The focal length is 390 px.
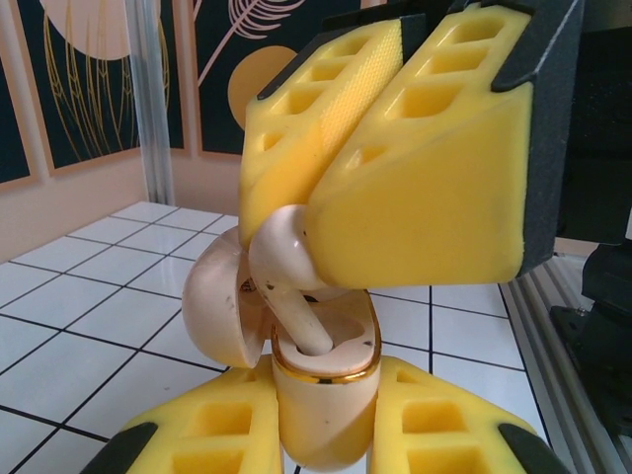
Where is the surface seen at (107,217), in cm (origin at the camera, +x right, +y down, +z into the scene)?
(-39.1, -4.0, 73.3)

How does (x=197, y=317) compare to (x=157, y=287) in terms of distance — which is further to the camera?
(x=157, y=287)

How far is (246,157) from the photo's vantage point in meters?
0.073

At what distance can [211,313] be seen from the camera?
0.222 ft

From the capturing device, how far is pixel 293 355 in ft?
0.234

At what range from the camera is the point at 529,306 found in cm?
53.3

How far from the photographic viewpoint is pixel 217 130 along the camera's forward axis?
2.597 feet

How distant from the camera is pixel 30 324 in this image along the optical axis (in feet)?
1.439

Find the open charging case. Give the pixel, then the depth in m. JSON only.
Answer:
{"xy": [327, 395], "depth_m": 0.068}

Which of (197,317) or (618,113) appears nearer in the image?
(197,317)

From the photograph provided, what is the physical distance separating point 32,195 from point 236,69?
1.337 feet

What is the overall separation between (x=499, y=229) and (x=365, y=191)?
0.076 feet

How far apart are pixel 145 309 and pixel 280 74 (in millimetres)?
449

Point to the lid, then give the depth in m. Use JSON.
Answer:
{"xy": [212, 306], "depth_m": 0.068}

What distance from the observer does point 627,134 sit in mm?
94

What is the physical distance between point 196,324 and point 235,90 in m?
0.756

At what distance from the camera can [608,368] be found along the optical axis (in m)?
0.405

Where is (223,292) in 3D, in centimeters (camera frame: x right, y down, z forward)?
(-1.6, 0.9, 6.8)

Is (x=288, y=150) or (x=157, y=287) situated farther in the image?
(x=157, y=287)
